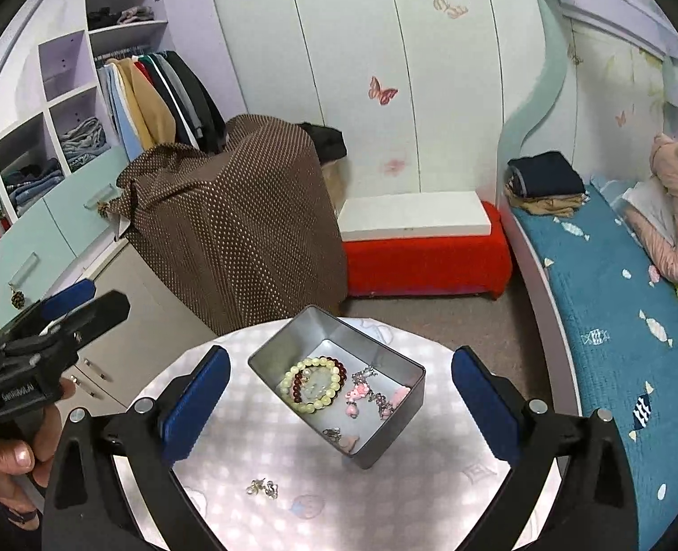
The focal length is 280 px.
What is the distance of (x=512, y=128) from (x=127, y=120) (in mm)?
1495

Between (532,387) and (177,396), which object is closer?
(177,396)

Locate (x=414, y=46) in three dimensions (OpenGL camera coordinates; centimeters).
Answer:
(29.6, 89.7, -77.4)

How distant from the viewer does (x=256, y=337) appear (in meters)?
0.361

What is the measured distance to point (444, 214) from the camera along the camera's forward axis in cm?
103.4

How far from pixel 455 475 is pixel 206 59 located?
150.6cm

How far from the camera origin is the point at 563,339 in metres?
0.516

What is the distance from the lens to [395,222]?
1066 mm

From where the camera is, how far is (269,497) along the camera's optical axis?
0.648ft

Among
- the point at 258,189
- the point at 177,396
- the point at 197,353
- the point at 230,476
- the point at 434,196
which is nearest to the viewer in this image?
the point at 177,396

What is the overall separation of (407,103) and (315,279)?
0.809m

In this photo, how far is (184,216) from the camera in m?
0.609

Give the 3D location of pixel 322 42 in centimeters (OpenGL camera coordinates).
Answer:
(-7.0, 95.0, -83.0)

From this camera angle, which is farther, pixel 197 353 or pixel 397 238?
pixel 397 238

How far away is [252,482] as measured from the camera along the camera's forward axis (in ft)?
0.691

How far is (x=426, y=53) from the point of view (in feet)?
2.577

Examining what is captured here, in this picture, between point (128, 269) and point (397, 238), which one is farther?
point (397, 238)

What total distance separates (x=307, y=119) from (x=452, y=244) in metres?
0.821

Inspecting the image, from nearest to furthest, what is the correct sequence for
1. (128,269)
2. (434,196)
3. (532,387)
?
(128,269) < (532,387) < (434,196)

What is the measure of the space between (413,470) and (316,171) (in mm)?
869

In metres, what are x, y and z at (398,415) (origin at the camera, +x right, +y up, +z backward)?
(0.047, -0.111, -0.196)

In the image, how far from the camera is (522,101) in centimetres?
79.1

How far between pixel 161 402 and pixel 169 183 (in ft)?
2.471
